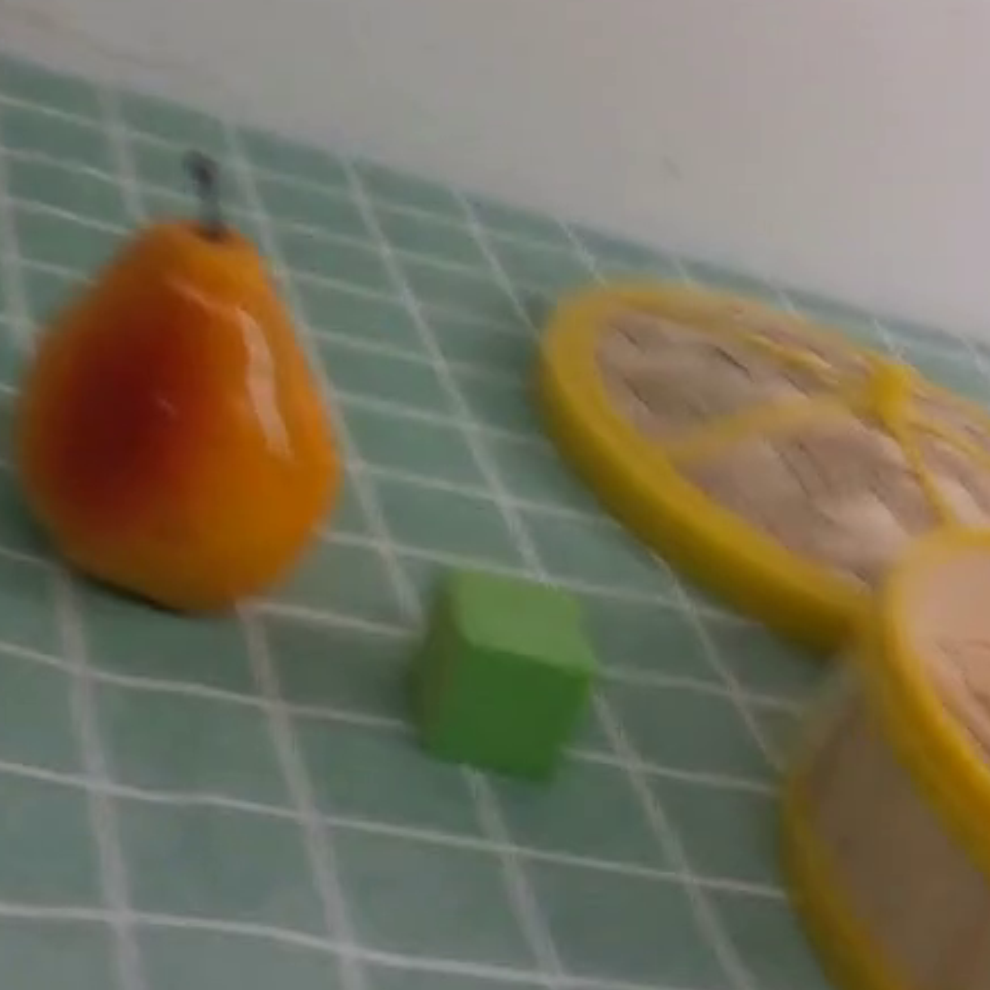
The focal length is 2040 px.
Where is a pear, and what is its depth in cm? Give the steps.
Location: (171, 411)
Edge pixels: (93, 284), (255, 593)
Size in pixels = √((255 − 93)² + (593 − 284)²) = 349 px
Physical size ≈ 8.2 cm
Depth = focal length × physical size / size in pixels = 2040 × 8.2 / 349 = 47.9 cm
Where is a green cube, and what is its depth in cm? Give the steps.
Location: (504, 660)
Edge pixels: (479, 767), (526, 580)
Size in pixels = √((526 − 479)² + (767 − 580)²) = 193 px
Physical size ≈ 4.6 cm
Depth = focal length × physical size / size in pixels = 2040 × 4.6 / 193 = 48.6 cm
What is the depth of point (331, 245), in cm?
72.2
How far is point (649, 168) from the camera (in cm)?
82.9
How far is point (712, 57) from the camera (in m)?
0.810
